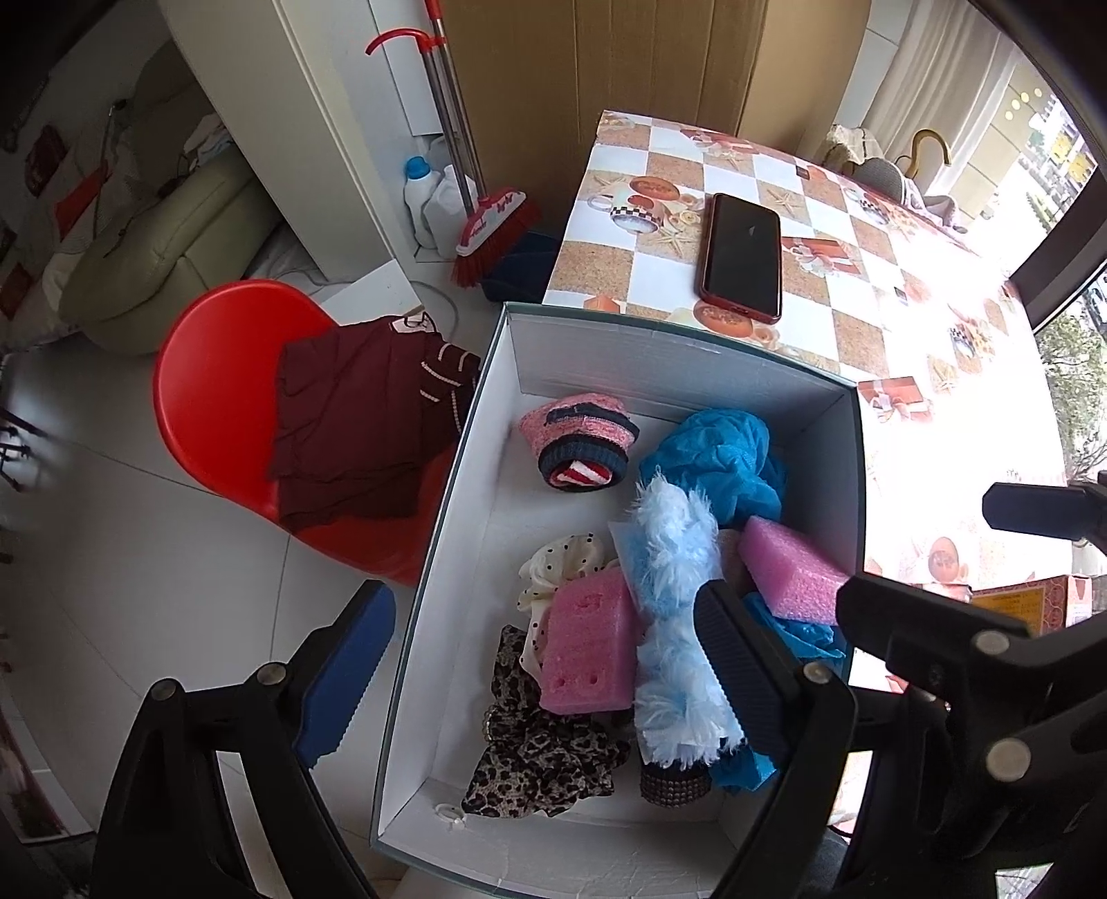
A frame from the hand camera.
Query: For the pink knit hat, is its width over 3.4 inches? Answer yes or no.
Result: No
Query: Depth comparison between the leopard-print cloth located at (540, 754) and the pink foam block: which is farther?
Result: The more distant is the leopard-print cloth.
Query: Is the red chair nearer the camera than the pink sponge, or is it the reverse?
Result: It's the pink sponge.
Query: depth of the open grey box
Result: It's 8.5 inches away.
Query: If you measured from the camera, would the dark red garment or the blue cloth located at (720, 457) be closer?
Result: Should be the blue cloth.
